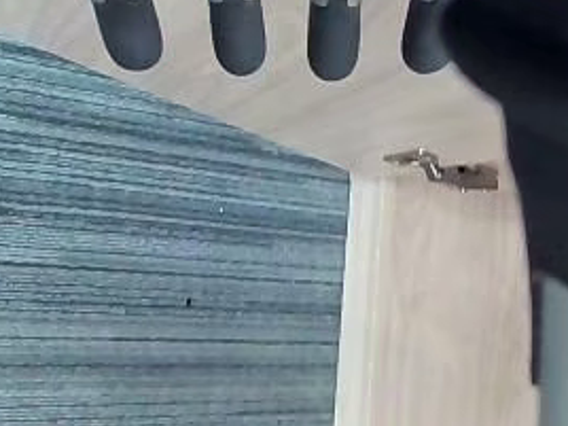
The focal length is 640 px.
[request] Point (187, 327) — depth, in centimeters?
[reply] 62.9 cm from the camera.
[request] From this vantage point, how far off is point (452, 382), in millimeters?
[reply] Close to 657 mm.
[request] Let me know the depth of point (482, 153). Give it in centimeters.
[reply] 48.3 cm.
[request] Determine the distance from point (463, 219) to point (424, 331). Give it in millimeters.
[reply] About 123 mm.
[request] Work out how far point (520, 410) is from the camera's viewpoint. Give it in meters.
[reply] Somewhere near 0.685 m.
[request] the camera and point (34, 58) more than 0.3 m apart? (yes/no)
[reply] Yes
